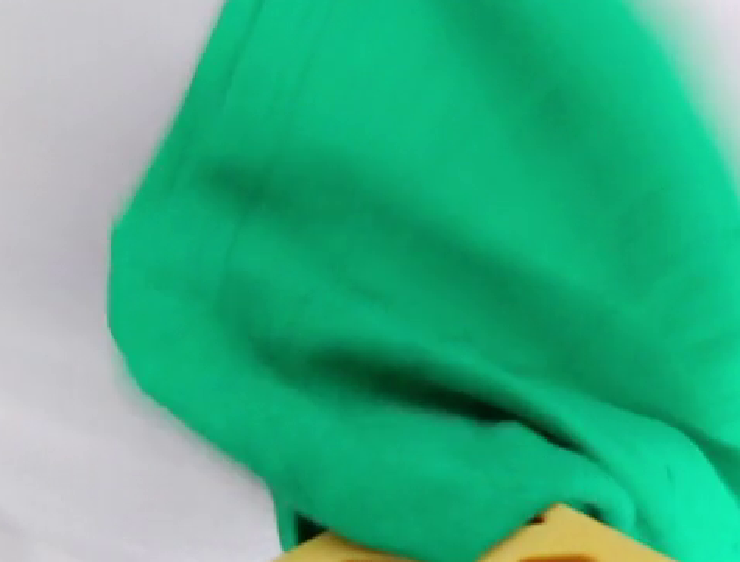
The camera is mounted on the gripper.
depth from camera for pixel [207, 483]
0.181 m
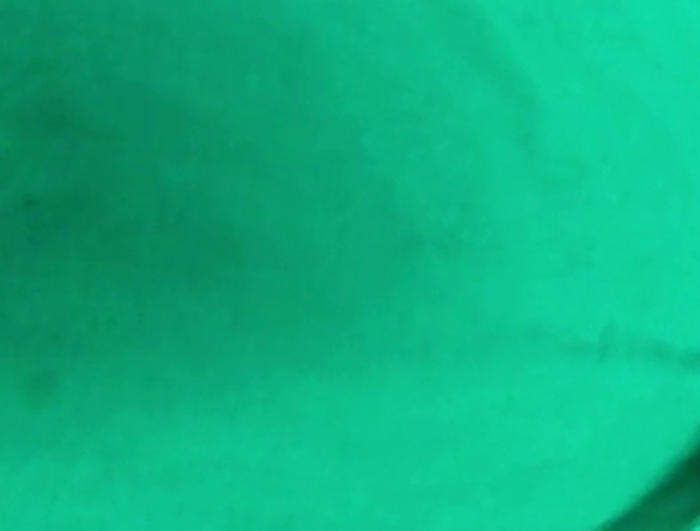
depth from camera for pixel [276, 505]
0.162 m
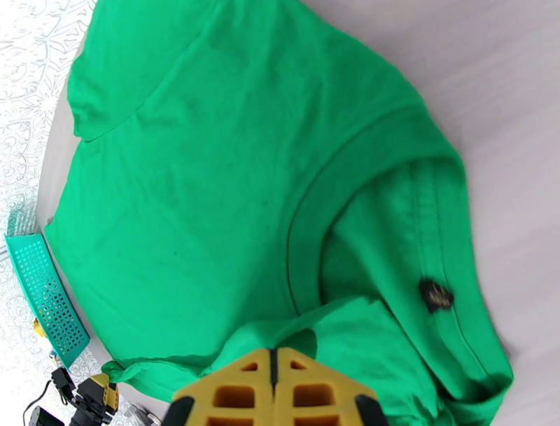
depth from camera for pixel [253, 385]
0.067 m
